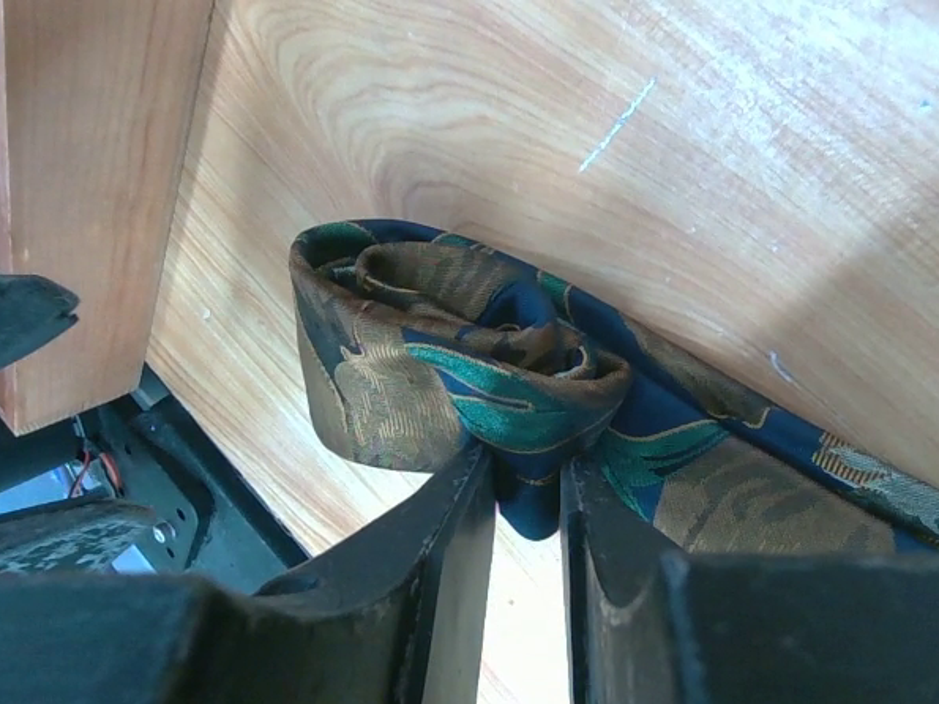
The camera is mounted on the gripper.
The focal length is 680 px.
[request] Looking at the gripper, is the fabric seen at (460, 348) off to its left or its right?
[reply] Left.
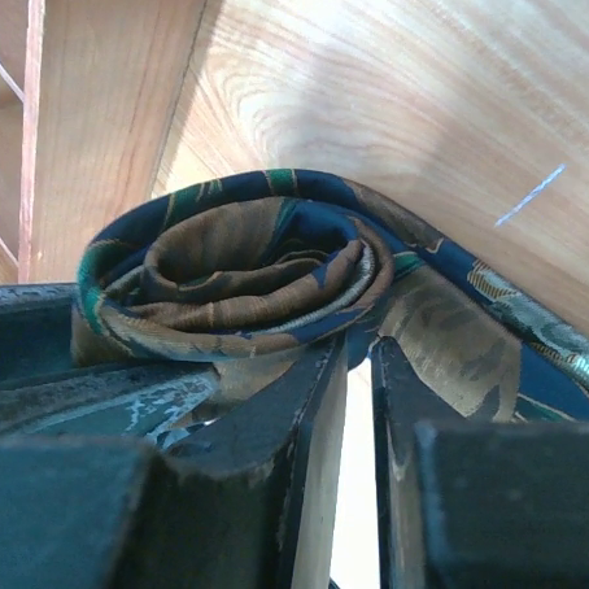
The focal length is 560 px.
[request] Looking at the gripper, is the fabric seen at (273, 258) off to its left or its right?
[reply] Left.
